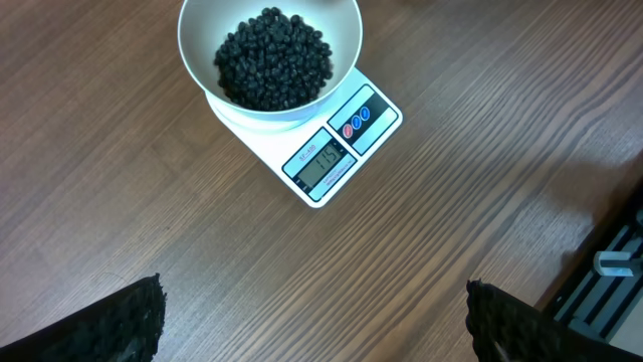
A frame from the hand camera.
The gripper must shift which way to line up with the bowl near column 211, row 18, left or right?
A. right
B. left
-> B
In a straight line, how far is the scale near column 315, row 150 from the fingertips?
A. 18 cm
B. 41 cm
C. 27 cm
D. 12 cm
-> C
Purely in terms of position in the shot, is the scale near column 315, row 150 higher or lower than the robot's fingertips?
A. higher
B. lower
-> A
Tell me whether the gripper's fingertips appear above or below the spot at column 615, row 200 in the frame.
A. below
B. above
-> A
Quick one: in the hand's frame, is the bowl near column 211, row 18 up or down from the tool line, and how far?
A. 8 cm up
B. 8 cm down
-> A
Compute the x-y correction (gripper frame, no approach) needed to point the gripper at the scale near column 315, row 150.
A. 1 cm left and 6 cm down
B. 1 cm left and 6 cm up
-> A
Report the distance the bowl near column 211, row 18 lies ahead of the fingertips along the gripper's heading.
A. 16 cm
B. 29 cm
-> B
